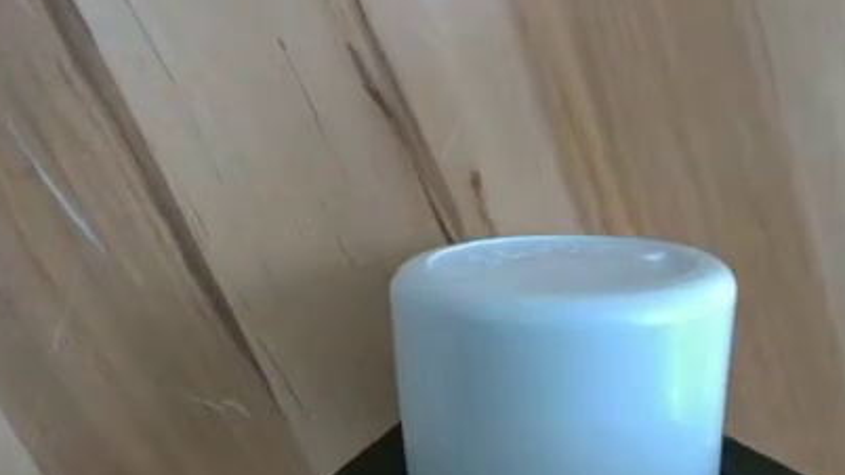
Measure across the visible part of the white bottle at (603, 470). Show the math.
Real size ≈ 3.6 cm
Opposite edges: (408, 470), (717, 470)
Size in the image = 717 − 408 = 309 px
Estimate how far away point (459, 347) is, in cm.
7.2
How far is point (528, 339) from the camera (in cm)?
6.8
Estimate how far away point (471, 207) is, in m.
0.098
